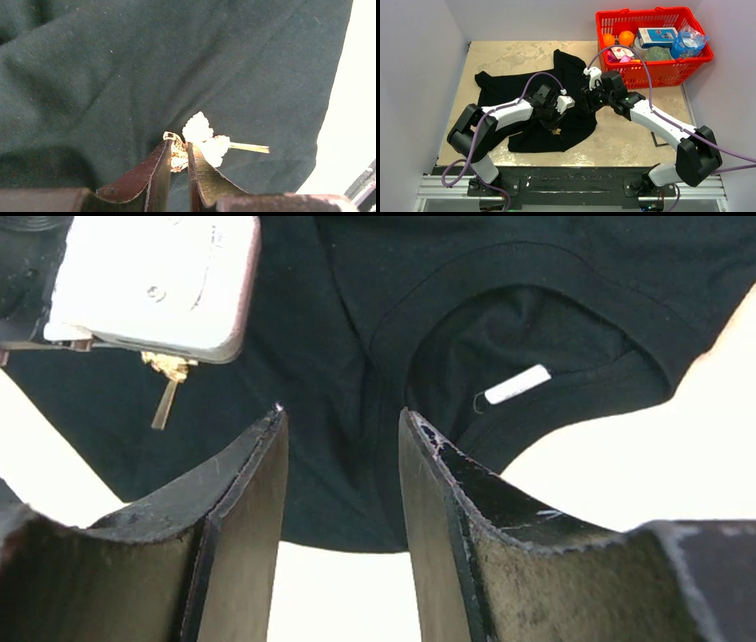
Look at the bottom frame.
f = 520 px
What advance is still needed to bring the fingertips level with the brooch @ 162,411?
9 cm

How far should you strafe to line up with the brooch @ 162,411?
Left 10 cm

